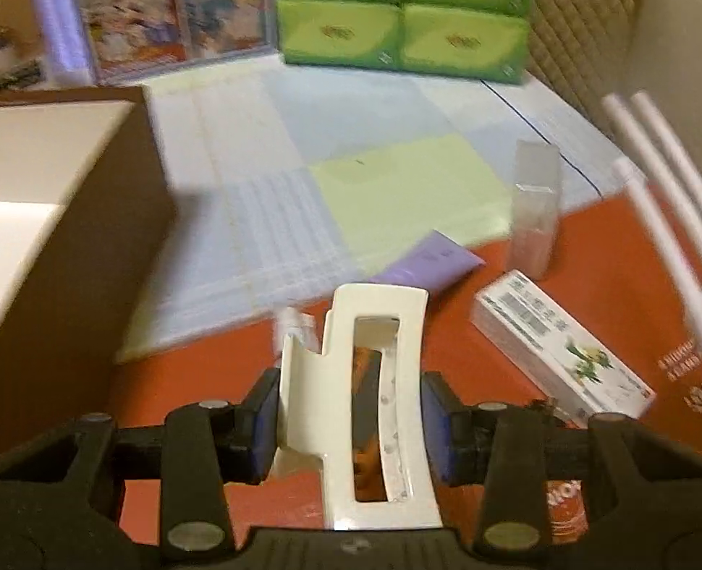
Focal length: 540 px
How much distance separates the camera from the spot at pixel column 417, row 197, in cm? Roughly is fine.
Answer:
The depth is 42 centimeters.
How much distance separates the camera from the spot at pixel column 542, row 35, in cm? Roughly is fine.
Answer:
The depth is 74 centimeters.
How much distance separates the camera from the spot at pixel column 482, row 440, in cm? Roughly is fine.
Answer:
The depth is 10 centimeters.
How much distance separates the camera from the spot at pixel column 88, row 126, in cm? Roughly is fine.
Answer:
The depth is 35 centimeters.
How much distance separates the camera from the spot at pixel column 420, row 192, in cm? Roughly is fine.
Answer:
The depth is 43 centimeters.
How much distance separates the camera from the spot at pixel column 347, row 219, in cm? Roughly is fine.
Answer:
The depth is 41 centimeters.
